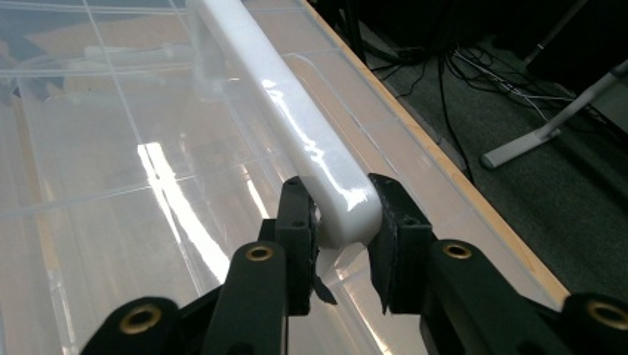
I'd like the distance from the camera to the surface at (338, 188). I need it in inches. Maybe 3.5 inches.
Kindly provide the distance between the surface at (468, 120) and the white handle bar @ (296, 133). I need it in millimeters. About 1544 millimeters, straight-line.
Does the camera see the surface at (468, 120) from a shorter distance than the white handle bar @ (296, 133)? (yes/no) No
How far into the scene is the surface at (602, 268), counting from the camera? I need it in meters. 1.164 meters.
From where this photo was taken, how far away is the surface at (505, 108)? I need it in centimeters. Roughly 153.7 centimeters.
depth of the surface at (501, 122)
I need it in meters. Maybe 1.481 meters.
